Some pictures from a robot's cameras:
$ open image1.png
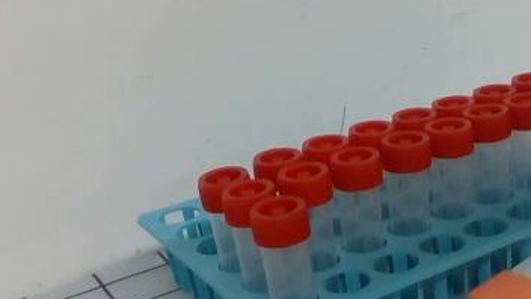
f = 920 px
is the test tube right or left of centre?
right

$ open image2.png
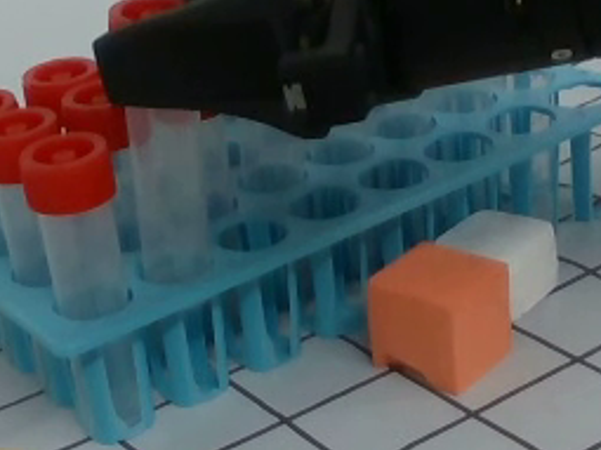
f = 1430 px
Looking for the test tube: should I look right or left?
left

